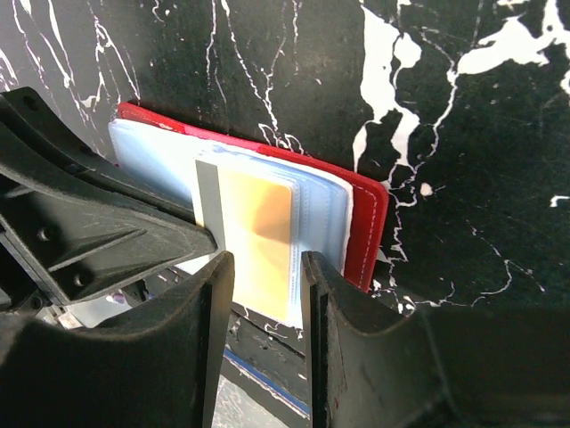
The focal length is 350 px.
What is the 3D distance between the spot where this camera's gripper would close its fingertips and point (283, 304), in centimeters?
4.5

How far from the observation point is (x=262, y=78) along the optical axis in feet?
0.43

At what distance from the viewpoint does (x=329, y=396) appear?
7.9 centimetres

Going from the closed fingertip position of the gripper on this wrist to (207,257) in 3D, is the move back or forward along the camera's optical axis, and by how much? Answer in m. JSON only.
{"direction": "forward", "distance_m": 0.043}

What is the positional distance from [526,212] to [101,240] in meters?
0.18

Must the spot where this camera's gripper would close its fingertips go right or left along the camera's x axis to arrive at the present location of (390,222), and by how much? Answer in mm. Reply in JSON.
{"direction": "right", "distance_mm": 47}

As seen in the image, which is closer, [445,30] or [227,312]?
[445,30]

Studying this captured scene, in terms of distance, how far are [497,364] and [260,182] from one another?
0.12m

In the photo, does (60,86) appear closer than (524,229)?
No

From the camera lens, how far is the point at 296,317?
0.18m

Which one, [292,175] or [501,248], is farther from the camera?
[292,175]

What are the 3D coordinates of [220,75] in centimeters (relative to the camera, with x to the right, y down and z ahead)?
(-2.7, -5.8, 14.3)

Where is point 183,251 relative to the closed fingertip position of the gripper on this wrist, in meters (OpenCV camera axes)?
(-0.045, 0.001, 0.032)

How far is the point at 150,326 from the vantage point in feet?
0.22

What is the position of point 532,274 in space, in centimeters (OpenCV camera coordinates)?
(7.8, 1.8, 11.0)

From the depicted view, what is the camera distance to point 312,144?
13.4 centimetres

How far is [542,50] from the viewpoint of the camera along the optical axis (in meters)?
0.08

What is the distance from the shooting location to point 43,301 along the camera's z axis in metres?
0.18

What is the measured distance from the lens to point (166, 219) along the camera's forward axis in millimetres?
172

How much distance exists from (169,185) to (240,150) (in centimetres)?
5.6

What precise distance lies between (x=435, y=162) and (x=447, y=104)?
18mm

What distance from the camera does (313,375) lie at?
10.8 centimetres

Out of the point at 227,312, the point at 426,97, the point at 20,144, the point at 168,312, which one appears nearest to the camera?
the point at 168,312

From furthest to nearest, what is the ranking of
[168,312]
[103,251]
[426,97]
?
[103,251] > [426,97] > [168,312]

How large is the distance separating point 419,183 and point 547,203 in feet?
0.12

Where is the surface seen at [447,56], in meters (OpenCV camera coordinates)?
(0.043, -0.043, 0.092)

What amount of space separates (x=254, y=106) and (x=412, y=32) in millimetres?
67
